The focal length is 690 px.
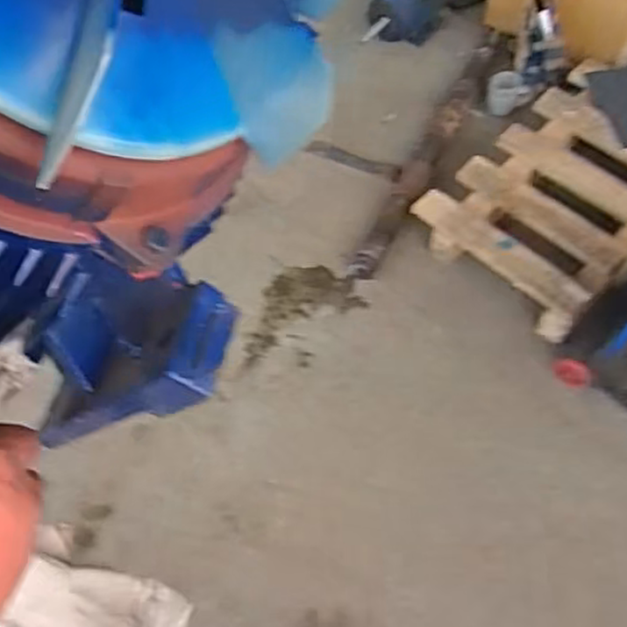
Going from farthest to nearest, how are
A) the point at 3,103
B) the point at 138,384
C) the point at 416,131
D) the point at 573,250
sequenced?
the point at 416,131, the point at 573,250, the point at 138,384, the point at 3,103

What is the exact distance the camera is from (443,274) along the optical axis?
1486 mm

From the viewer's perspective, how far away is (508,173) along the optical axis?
1.52 m

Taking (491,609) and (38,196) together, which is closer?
(38,196)

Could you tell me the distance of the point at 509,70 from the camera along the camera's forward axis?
1759 millimetres

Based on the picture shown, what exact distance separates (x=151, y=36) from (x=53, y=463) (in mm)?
1163

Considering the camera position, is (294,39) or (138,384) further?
(138,384)

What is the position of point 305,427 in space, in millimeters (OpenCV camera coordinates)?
(-17, 217, 1319)

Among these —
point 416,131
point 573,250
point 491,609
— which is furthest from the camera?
point 416,131

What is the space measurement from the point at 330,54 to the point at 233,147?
62.21 inches

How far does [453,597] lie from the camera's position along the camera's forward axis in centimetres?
116.4

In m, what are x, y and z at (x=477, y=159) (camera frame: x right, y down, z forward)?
(0.358, -0.340, 1.541)

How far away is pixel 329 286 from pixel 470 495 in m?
0.51

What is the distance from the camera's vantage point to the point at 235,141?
326mm

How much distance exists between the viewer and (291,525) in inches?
48.61

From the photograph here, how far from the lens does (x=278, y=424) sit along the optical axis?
132.3cm

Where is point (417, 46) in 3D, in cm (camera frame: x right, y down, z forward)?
(27.2, -70.4, 183.8)

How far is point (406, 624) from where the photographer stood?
1138 millimetres

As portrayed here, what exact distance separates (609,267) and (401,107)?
636 millimetres

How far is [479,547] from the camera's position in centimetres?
121.6

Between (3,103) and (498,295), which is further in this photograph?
(498,295)

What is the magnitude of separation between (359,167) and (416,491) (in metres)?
0.78

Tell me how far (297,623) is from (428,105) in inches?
47.41
